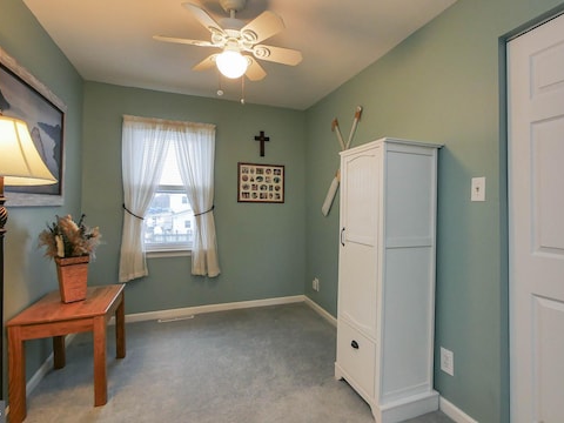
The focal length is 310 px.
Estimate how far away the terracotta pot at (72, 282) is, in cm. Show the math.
Edge pixels: (72, 256), (72, 302)
Real size ≈ 30.4 cm
Apparent size = 302 - 256 = 46 px
Depth = focal length * real size / apparent size = 310 * 30.4 / 46 = 204.9 cm
